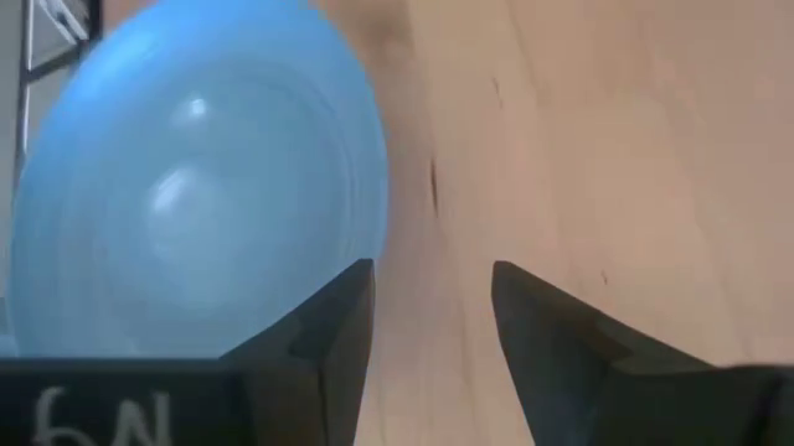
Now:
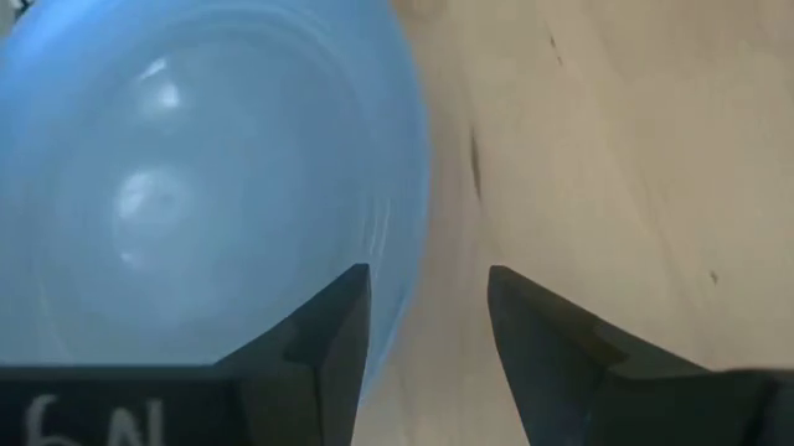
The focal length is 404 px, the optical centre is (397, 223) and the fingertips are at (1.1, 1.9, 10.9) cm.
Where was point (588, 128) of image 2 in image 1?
[520, 154]
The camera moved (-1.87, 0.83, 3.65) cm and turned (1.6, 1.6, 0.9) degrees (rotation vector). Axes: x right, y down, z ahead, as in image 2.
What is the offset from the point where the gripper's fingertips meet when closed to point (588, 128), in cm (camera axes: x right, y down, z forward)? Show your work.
Same point in image 1: (520, 154)
Lens distortion: small
Without the rotation = (520, 154) rotated by (-1.6, -1.6, -0.9) degrees = (506, 164)
Shift in x = 506 − 588 = -82 px
Pixels from centre = 506 − 397 = 109 px
Depth = (focal length × move right − pixels from centre × move ahead) / shift = (404 × (-1.87) − 109 × 3.65) / (-82) = (-755.48 − 397.85) / (-82) = -1153.33 / (-82) = 14.1 cm
Right of the camera = (x − centre x) × depth / focal length = (588 − 397) × 14.1 / 404 = 6.7 cm
Down from the camera = (y − centre y) × depth / focal length = (128 − 223) × 14.1 / 404 = -3.3 cm
From the fingertips = (right, down, depth) − fingertips = (6.7, -3.3, 14.1) − (1.1, 1.9, 10.9) = (5.6, -5.2, 3.2) cm
Between the fingers? no
